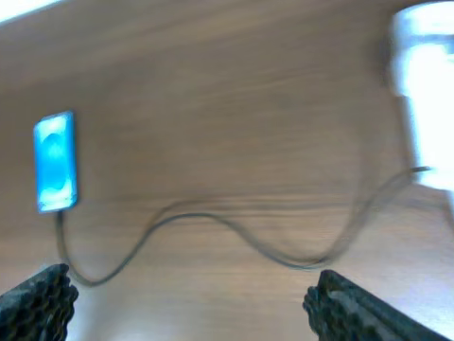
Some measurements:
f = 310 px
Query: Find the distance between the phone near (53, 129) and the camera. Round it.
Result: 53 cm
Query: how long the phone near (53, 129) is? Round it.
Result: 17 cm
